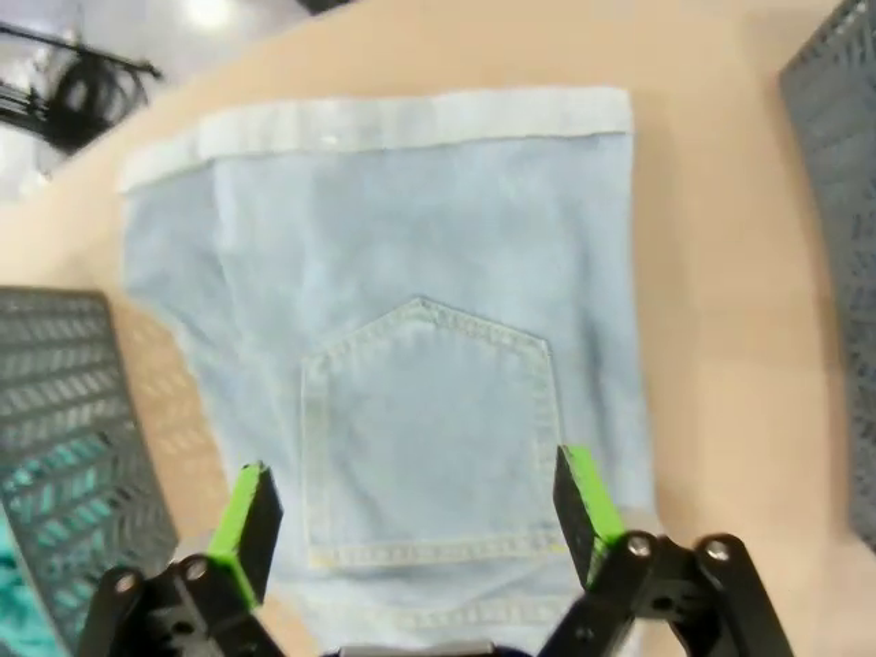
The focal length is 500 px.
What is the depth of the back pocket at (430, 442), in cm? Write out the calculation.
Actual size ≈ 12.5 cm
Opposite edges: (427, 300), (434, 562)
Size in pixels = √((434 - 427)² + (562 - 300)²) = 262 px
Depth = focal length × actual size / size in pixels = 500 × 12.5 / 262 = 23.9 cm
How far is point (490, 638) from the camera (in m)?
0.220
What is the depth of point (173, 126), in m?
0.259
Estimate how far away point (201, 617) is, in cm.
8.1
